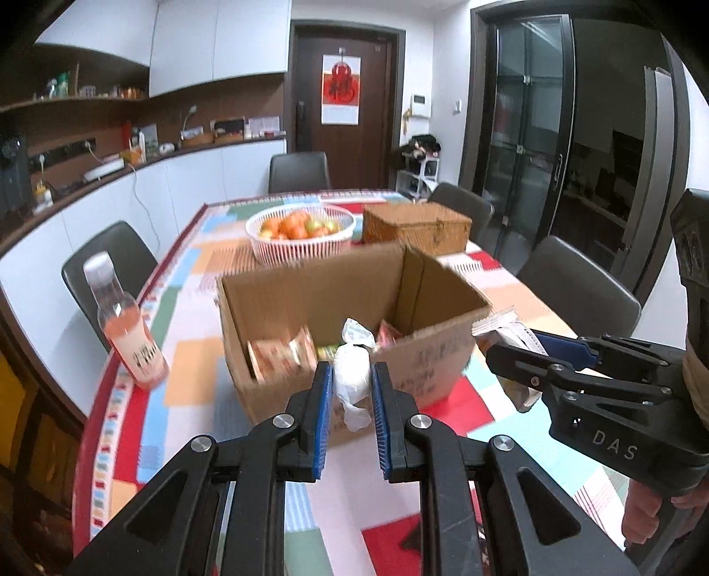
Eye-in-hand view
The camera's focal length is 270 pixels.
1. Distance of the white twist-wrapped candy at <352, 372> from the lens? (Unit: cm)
Around 12.1 cm
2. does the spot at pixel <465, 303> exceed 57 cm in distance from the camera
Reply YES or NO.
NO
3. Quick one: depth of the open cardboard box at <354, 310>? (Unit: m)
Around 0.362 m
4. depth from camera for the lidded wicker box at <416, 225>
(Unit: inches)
Around 22.5 in
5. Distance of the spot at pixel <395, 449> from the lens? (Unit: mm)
Around 71 mm
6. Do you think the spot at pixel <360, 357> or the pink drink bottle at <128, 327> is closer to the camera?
The spot at pixel <360, 357>
